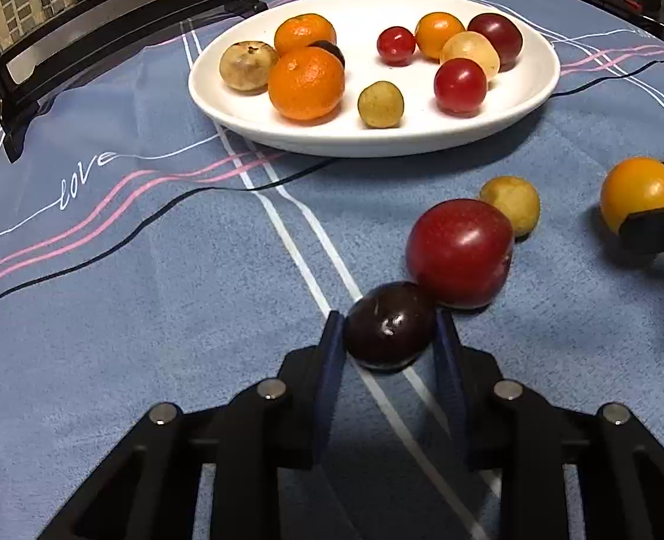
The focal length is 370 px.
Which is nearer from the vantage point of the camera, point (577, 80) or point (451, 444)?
point (451, 444)

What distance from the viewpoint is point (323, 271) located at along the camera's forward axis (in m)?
0.145

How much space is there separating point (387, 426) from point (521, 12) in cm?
41.1

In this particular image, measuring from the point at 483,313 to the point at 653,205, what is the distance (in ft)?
0.268

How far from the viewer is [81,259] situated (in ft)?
0.558

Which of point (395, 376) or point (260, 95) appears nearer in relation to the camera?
point (395, 376)

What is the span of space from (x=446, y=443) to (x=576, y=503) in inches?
2.03

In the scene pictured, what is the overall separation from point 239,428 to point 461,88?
0.185 m

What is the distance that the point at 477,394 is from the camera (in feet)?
0.255

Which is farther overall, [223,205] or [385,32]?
[385,32]

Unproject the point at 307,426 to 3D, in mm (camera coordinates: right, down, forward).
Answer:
(-6, 33, 73)

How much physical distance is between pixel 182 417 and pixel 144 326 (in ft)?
0.280

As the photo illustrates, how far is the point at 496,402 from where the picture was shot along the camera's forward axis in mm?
72

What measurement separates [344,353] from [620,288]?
118mm

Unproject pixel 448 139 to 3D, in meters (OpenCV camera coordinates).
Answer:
(0.049, -0.056, 0.145)

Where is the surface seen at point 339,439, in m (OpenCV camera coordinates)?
(0.001, 0.055, 0.110)

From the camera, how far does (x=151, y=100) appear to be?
255mm

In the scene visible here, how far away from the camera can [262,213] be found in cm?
16.0

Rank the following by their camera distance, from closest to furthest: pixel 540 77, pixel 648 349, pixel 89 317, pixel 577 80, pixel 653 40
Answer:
pixel 648 349 < pixel 89 317 < pixel 540 77 < pixel 577 80 < pixel 653 40

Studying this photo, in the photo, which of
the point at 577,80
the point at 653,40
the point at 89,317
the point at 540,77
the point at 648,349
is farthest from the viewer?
the point at 653,40

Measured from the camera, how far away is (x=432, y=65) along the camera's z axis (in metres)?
0.225

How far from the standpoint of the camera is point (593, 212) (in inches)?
5.60

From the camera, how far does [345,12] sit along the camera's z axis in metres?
0.278
